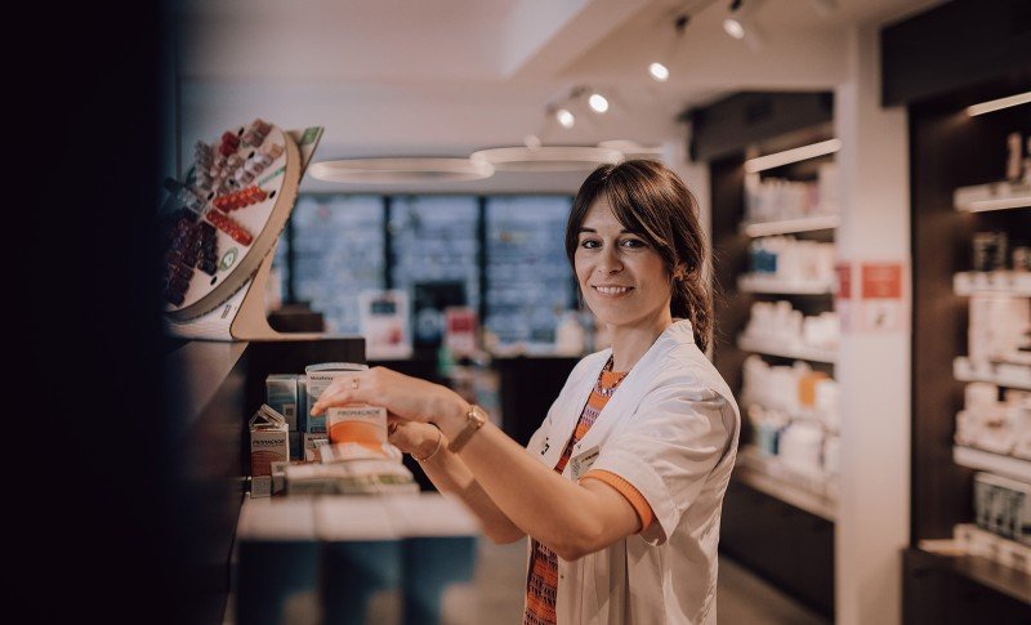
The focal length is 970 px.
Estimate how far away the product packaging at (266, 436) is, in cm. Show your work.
Edges: (265, 404), (267, 477)
Real size ≈ 10.4 cm
Apparent size = √((267 − 265)² + (477 − 404)²) = 73 px
Depth = focal length × real size ÷ apparent size = 970 × 10.4 ÷ 73 = 138.2 cm
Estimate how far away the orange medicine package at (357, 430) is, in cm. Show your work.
Edges: (326, 427), (388, 427)
Real size ≈ 8.1 cm
Apparent size = 388 − 326 = 62 px
Depth = focal length × real size ÷ apparent size = 970 × 8.1 ÷ 62 = 126.7 cm
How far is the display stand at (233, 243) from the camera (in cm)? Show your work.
Edges: (255, 119), (208, 341)
Real size ≈ 36.7 cm
Apparent size = √((255 − 208)² + (341 − 119)²) = 227 px
Depth = focal length × real size ÷ apparent size = 970 × 36.7 ÷ 227 = 156.8 cm
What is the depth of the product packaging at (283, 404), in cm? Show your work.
Edges: (290, 374), (291, 430)
Real size ≈ 8.5 cm
Apparent size = √((291 − 290)² + (430 − 374)²) = 56 px
Depth = focal length × real size ÷ apparent size = 970 × 8.5 ÷ 56 = 147.2 cm
